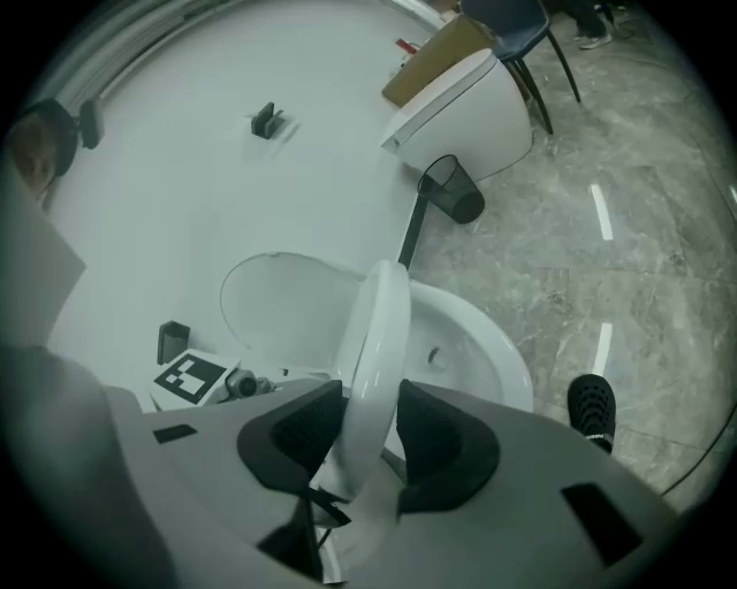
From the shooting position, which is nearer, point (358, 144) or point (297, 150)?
point (297, 150)

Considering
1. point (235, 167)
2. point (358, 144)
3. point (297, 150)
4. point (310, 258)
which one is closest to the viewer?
point (310, 258)

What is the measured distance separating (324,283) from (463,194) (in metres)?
0.715

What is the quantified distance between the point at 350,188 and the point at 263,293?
0.714 meters

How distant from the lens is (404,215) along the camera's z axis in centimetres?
102.1

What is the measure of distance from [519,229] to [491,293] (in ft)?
0.926

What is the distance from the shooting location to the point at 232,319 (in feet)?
1.451

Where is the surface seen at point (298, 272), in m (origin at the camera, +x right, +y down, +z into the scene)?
(-0.212, -0.068, 0.495)

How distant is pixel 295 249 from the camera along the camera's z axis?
0.756m

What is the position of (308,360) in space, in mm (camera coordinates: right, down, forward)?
(-193, 204, 507)

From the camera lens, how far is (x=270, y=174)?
658mm

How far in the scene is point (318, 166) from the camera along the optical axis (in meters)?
0.755

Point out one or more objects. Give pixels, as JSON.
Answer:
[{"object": "toilet seat", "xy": [374, 335]}]

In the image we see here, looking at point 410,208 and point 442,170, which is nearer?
point 442,170

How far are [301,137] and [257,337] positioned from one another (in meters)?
0.974

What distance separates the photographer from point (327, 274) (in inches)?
20.31

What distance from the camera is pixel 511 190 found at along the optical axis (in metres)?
0.580

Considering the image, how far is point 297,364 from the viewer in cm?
50.0
